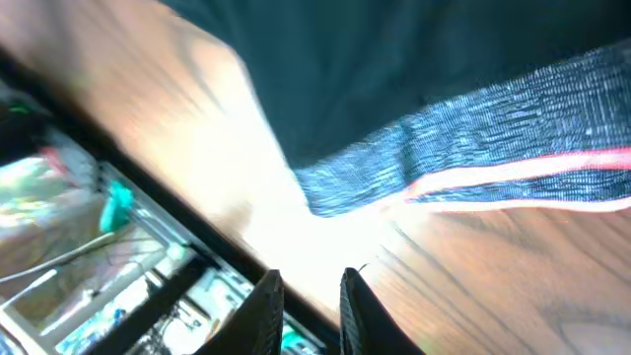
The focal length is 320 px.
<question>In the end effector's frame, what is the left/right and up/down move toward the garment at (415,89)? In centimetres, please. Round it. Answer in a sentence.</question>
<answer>To face the garment head-on, the hand should translate 5 centimeters right and 5 centimeters up.</answer>
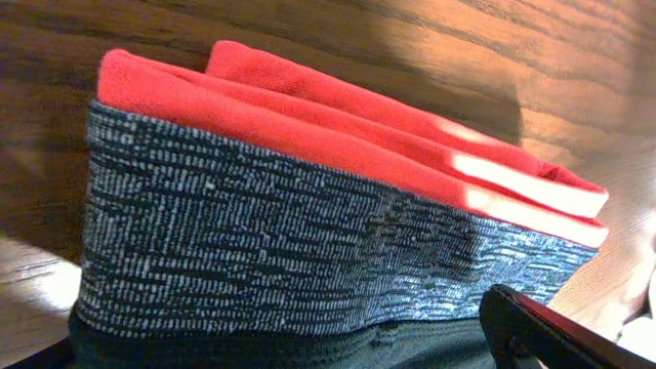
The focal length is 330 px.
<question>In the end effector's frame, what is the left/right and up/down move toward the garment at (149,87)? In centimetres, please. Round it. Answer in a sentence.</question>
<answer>To face the garment at (149,87) head-on, the hand should translate 3 centimeters left and 6 centimeters up.</answer>
